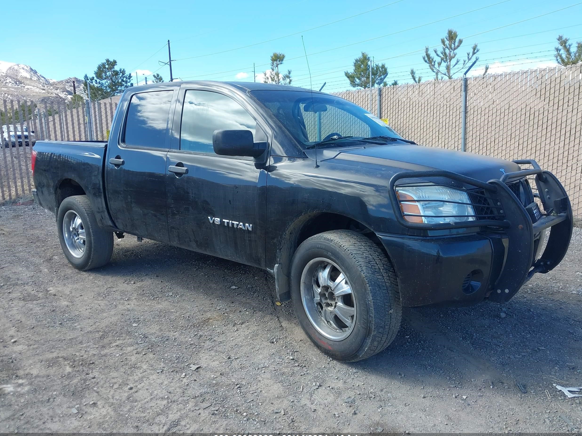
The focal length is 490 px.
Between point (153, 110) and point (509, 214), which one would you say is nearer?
point (509, 214)

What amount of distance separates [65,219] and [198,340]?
2.89 m

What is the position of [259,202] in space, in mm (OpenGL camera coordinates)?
(-239, 115, -3669)

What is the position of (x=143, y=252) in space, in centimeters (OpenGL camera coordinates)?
(-192, -46, -638)

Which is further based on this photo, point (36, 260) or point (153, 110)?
point (36, 260)

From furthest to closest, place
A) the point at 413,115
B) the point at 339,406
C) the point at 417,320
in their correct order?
the point at 413,115
the point at 417,320
the point at 339,406

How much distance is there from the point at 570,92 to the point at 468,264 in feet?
22.3

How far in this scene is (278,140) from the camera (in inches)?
145

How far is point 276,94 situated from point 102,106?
8851 mm

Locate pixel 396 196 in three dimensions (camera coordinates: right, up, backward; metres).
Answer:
(0.64, 0.13, -2.95)

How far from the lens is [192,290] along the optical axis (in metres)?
4.91

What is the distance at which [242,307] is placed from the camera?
4.44 meters

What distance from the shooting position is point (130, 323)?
13.5ft

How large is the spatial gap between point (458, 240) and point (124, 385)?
2282 millimetres

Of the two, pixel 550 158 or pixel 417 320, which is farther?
pixel 550 158

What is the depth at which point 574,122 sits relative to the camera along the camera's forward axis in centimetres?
811

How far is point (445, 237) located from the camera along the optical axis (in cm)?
293

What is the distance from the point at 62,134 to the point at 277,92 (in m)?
8.59

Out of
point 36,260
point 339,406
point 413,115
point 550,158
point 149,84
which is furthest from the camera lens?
point 413,115

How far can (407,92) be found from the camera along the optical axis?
36.0 feet

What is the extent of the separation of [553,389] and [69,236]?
5.09m

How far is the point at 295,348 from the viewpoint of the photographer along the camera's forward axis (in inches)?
143

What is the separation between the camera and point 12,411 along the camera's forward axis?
285 cm
